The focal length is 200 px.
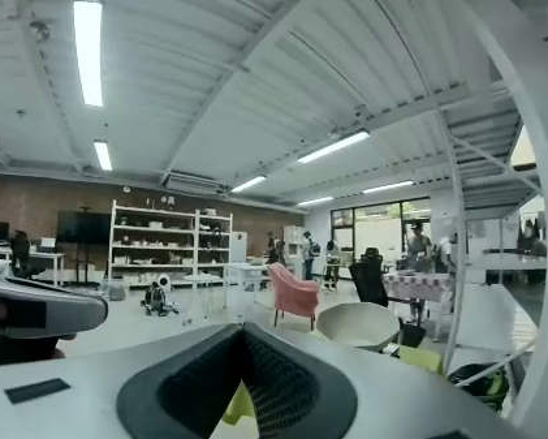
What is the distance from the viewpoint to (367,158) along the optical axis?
387.8 centimetres

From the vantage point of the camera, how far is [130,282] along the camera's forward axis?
347.8 cm

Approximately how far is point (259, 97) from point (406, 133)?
240.1 centimetres

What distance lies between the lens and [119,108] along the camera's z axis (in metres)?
2.001

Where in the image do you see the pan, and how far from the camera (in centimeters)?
(372,325), 70.5 centimeters

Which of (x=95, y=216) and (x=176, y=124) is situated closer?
(x=176, y=124)

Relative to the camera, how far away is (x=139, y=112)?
218.9cm

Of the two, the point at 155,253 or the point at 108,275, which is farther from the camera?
the point at 155,253

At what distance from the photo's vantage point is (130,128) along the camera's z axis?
2492 mm

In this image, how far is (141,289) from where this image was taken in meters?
3.573

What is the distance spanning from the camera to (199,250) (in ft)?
15.463

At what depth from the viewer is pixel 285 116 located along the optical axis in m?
2.660

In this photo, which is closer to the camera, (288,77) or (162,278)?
(288,77)

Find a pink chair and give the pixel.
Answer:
(293, 291)

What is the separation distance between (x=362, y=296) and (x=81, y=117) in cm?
416.8

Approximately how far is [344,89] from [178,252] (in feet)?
14.912

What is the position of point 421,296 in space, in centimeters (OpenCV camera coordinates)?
(179.3, 88.6, 204.5)

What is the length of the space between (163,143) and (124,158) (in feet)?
3.890

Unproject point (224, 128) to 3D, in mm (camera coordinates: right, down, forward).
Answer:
(-746, -1448, 2882)
